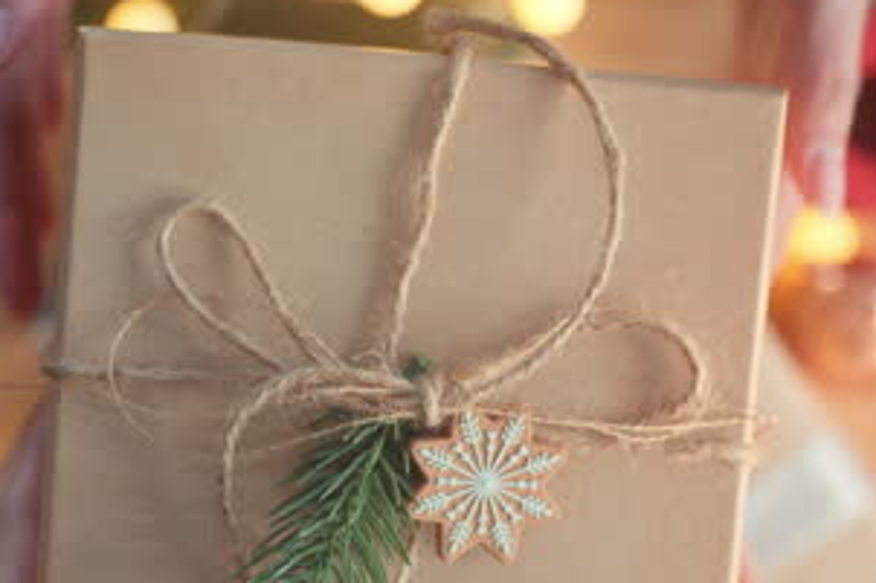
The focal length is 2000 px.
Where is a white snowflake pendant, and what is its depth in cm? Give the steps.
Pixel: (485, 482)
Edges: (442, 555), (532, 422)
Size in pixels = sqrt((532 - 442)**2 + (555 - 422)**2) = 161 px
Physical size ~ 4.6 cm
Distance from the camera = focal length * physical size / size in pixels = 2000 * 4.6 / 161 = 57.1 cm
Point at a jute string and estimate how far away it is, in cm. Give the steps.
Pixel: (384, 355)
Edges: (47, 372), (686, 332)
Size in pixels = sqrt((686 - 47)**2 + (372 - 332)**2) = 640 px
Physical size ~ 18.2 cm
Distance from the camera = focal length * physical size / size in pixels = 2000 * 18.2 / 640 = 56.9 cm
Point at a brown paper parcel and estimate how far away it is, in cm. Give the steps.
Pixel: (465, 306)
Edges: (76, 172), (732, 555)
Size in pixels = sqrt((732 - 76)**2 + (555 - 172)**2) = 760 px
Physical size ~ 21.9 cm
Distance from the camera = focal length * physical size / size in pixels = 2000 * 21.9 / 760 = 57.6 cm
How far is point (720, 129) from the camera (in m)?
0.574
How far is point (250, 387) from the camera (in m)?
0.572
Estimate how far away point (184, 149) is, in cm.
57.2
